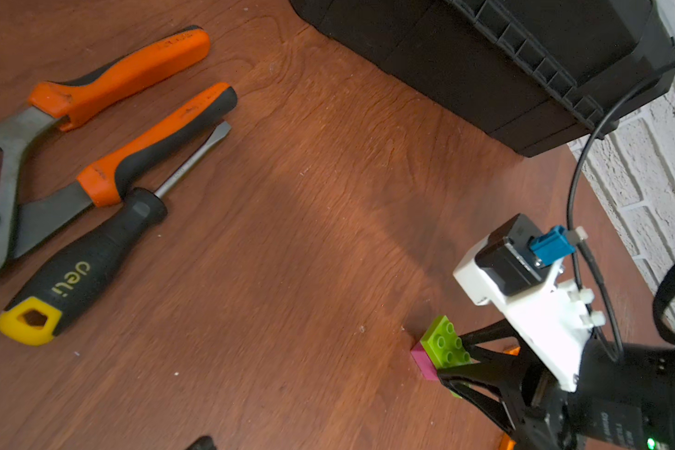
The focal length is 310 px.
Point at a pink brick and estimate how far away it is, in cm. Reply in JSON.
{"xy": [423, 364], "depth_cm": 28.4}
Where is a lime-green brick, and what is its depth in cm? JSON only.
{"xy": [445, 348], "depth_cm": 28.1}
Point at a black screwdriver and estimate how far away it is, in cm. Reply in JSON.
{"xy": [92, 264], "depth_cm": 15.1}
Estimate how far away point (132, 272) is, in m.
0.179
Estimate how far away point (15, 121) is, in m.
0.151
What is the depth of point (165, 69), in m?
0.194
